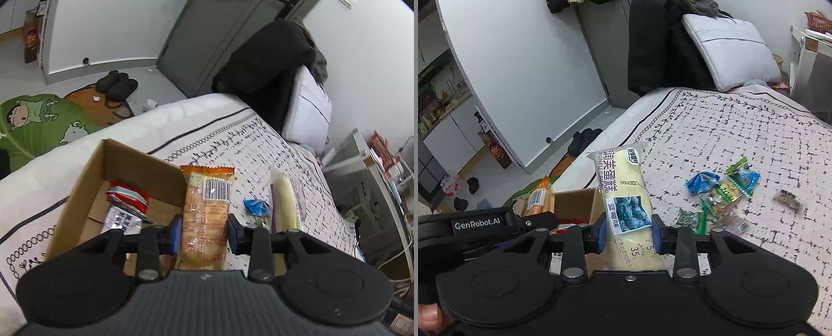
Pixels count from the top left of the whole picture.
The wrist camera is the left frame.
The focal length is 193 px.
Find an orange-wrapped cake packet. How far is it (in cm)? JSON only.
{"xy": [206, 207], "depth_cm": 13.7}
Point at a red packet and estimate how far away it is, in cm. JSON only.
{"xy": [128, 196], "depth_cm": 26.8}
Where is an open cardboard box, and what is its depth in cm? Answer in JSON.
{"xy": [85, 178], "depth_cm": 19.1}
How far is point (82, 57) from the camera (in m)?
0.859
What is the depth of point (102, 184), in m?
0.274
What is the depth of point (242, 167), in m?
0.446
